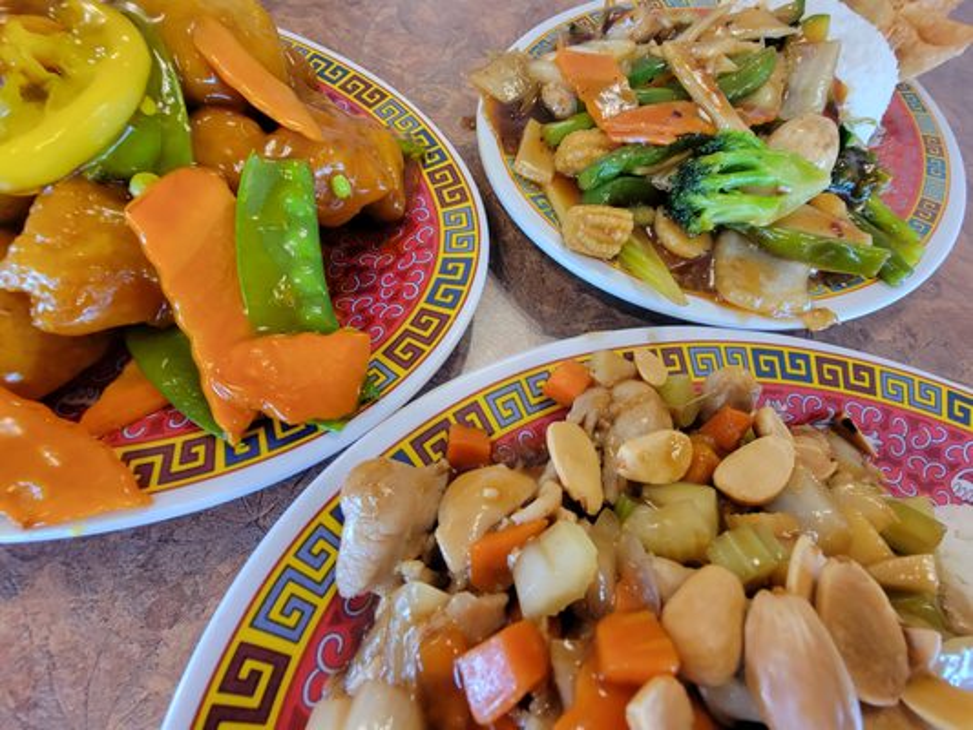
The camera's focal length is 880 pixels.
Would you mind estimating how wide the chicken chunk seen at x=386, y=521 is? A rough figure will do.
2 centimeters

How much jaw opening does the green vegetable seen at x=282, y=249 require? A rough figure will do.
2 centimeters

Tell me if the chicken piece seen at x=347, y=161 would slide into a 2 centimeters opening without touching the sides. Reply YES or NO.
NO

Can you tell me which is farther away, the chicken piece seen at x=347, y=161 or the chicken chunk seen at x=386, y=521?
the chicken piece

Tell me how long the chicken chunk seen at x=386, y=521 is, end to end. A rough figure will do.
3 centimeters

